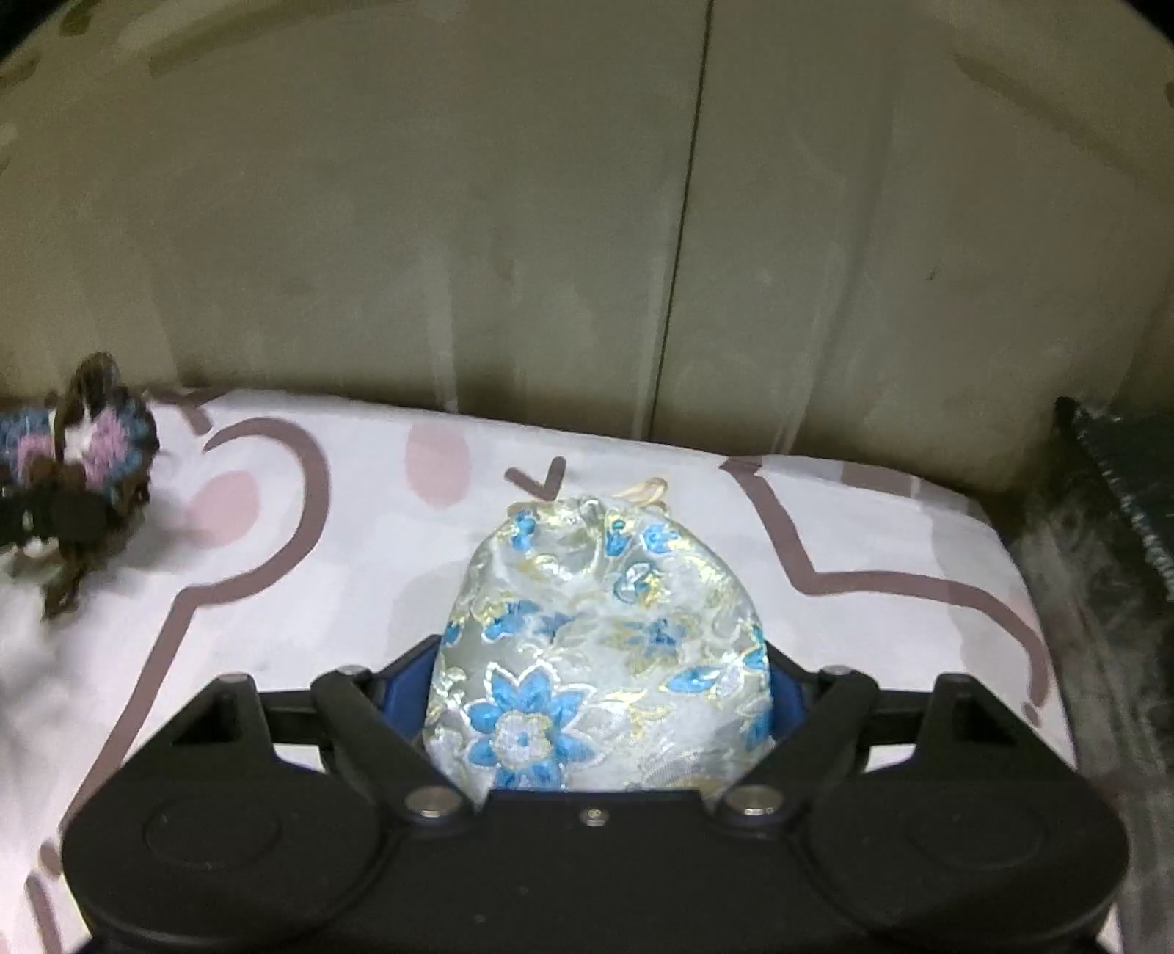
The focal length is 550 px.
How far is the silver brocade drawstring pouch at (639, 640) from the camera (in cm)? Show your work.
Real size ≈ 7.0 cm
Edge pixels: (440, 643), (765, 639)
Apparent size = sqrt((765 - 440)^2 + (643 - 639)^2) = 325 px
Distance = focal length * real size / apparent size = 550 * 7.0 / 325 = 11.8 cm
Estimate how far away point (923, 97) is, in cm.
12.8
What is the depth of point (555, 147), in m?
0.17
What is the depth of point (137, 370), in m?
0.25
